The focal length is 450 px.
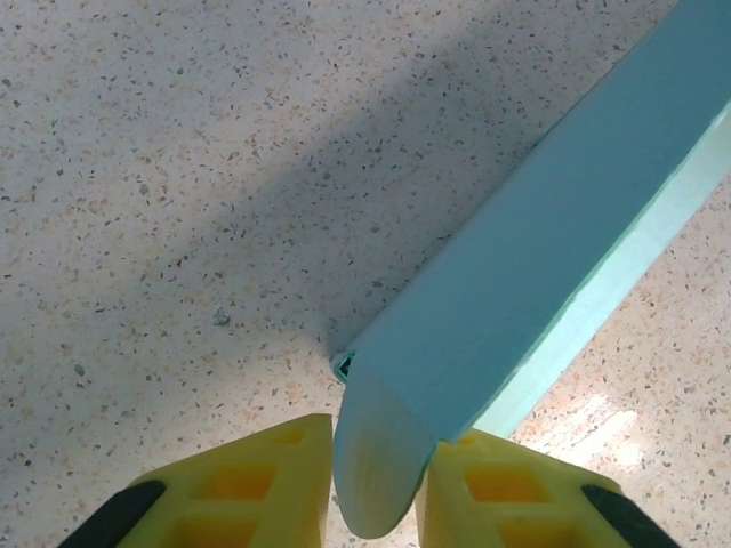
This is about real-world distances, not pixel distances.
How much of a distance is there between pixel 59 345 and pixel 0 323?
0.027 meters

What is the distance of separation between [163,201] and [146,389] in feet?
0.282

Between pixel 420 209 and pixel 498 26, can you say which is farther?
pixel 498 26

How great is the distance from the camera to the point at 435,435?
7.9 centimetres

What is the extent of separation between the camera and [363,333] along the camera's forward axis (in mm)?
205

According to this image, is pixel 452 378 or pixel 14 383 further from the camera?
pixel 14 383

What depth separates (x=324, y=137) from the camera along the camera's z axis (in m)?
0.220

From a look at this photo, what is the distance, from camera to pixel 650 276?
22.3 centimetres

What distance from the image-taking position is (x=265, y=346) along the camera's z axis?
201 mm

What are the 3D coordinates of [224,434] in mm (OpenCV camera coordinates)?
(-61, 70, 193)

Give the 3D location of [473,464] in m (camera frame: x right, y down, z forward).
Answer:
(0.017, 0.030, 0.069)

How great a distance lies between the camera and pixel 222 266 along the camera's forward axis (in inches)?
8.07

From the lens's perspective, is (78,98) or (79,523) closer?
(79,523)

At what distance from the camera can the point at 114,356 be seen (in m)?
0.194

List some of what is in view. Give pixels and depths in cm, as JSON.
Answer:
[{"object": "box", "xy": [548, 252], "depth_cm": 9.6}]

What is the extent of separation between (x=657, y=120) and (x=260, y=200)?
16.0 cm

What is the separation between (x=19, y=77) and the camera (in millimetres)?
211

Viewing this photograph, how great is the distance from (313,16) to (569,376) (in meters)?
0.222
